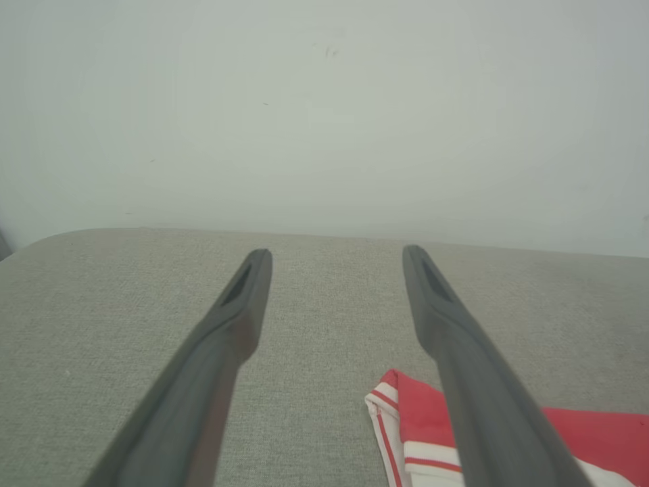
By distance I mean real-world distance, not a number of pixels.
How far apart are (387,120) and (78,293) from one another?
0.51 meters

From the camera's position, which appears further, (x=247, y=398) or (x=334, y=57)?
(x=334, y=57)

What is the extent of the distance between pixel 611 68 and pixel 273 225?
0.70 metres

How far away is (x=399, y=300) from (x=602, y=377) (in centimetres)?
20.2

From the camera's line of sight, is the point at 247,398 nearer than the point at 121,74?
Yes

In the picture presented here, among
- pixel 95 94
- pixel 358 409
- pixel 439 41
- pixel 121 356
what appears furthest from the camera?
pixel 95 94

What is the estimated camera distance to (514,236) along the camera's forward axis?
0.70 m

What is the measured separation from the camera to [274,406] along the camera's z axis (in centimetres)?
25.7

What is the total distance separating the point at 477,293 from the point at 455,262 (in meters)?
0.07

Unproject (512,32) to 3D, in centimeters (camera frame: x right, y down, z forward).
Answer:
(31.4, -35.6, 51.2)

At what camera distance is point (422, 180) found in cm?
64.2

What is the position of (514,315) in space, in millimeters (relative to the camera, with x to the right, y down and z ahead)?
(210, 80, 352)

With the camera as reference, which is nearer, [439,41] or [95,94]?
[439,41]

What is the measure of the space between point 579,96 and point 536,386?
0.56 m

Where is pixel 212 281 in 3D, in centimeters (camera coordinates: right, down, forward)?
(-12.5, 4.2, 38.8)

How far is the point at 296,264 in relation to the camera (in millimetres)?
427

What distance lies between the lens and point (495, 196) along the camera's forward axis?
0.66 m

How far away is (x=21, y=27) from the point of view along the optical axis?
537 mm

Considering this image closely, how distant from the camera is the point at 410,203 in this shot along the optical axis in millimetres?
666

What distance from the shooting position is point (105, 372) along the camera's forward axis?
0.915ft

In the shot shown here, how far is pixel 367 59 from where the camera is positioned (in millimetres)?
541

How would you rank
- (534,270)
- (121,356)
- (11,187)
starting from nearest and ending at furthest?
(121,356) → (534,270) → (11,187)

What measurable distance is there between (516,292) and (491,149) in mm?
335
